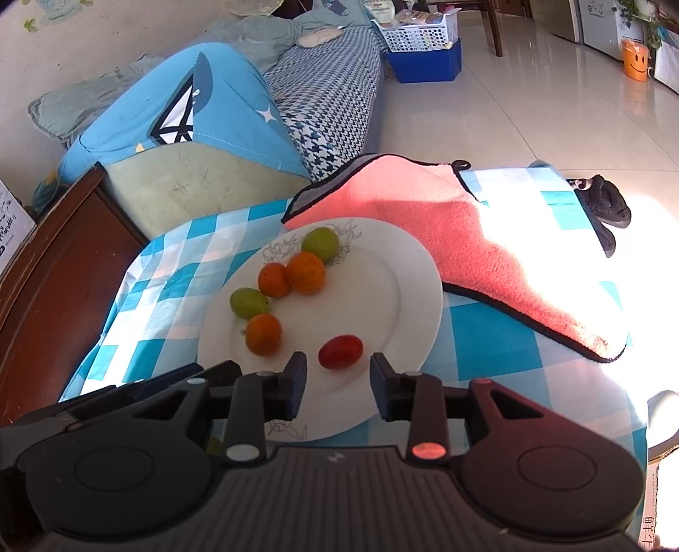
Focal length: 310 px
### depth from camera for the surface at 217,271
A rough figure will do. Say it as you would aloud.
Three hundred fifty-two millimetres.

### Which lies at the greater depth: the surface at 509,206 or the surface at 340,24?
The surface at 340,24.

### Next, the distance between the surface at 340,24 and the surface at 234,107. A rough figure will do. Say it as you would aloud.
One thousand five hundred thirty millimetres.

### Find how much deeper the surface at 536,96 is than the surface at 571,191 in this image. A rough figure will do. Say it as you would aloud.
Seven hundred fifty-six millimetres.

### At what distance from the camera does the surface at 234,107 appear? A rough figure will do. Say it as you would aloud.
Three hundred ten millimetres.

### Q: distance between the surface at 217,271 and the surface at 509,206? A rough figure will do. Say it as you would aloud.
Three hundred nineteen millimetres.

